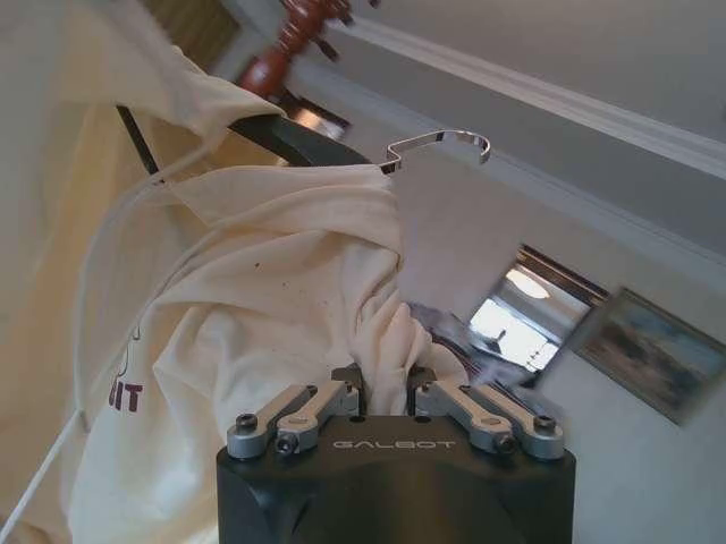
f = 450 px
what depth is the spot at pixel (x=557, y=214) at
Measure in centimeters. 367.5 cm
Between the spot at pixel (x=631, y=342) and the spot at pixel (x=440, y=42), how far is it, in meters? 2.622 m
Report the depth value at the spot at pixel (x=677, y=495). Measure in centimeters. 283.4 cm
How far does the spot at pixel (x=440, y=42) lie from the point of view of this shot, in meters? 3.311 m
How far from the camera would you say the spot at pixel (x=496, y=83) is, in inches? 122.8 in
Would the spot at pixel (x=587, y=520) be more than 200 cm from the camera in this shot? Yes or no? Yes
